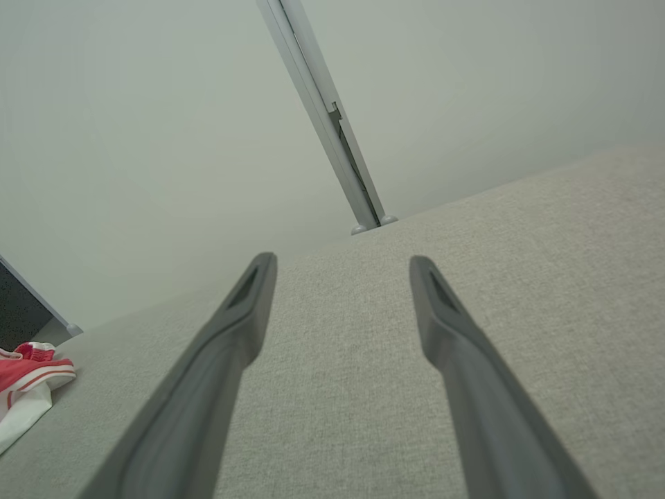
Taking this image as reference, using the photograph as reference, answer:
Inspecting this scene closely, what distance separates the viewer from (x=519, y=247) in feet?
0.929

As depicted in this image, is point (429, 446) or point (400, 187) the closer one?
point (429, 446)

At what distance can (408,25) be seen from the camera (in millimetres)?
543

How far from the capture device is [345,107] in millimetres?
626

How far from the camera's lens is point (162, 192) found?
77.1 centimetres

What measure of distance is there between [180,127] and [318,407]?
0.647 m

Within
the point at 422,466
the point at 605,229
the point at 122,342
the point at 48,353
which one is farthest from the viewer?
the point at 48,353

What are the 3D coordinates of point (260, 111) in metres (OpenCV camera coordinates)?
(-0.139, -0.265, 0.649)

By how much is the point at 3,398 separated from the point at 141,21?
24.32 inches

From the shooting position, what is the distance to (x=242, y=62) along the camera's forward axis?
0.609m

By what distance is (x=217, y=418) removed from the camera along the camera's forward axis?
2.59 inches

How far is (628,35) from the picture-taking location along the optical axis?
0.495m

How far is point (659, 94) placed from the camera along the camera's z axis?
1.736ft

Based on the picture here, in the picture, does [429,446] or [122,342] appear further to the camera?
[122,342]

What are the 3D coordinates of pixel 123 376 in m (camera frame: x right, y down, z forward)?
(-0.234, 0.143, 0.384)

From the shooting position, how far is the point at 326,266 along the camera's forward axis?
400mm

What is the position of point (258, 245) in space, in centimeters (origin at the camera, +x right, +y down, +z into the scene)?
(-17.5, -1.0, 80.6)

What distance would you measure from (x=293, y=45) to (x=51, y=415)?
0.635 meters

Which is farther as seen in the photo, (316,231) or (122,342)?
(316,231)

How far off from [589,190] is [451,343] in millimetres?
338

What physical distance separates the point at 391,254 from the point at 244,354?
11.59 inches

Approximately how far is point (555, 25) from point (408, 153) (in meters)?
0.305

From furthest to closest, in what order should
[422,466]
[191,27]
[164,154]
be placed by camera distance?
[164,154], [191,27], [422,466]
